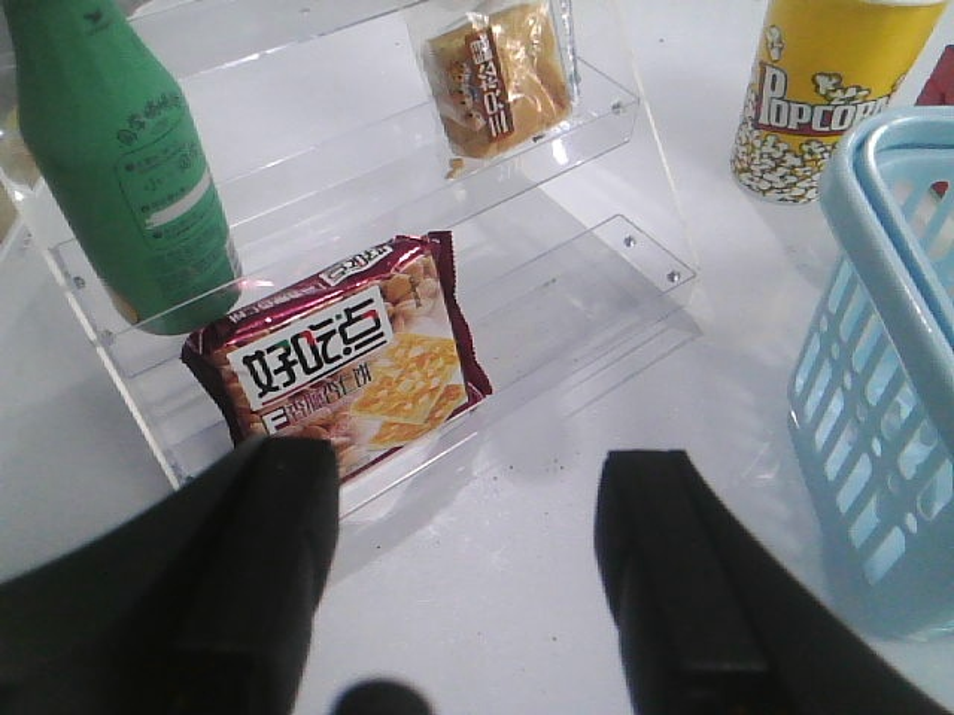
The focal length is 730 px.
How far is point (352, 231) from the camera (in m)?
0.575
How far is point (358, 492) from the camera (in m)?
0.427
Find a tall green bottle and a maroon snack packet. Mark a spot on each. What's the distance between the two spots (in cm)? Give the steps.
Tall green bottle: at (108, 127), depth ≈ 28.6 cm
Maroon snack packet: at (355, 358), depth ≈ 37.6 cm
Offset in the image plane ≈ 12.4 cm
Depth offset = 37.6 - 28.6 = 9.0 cm
Straight-line distance = sqrt(offset in the image plane^2 + depth offset^2) = sqrt(12.4^2 + 9.0^2) = 15.3 cm
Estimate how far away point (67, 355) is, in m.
0.492
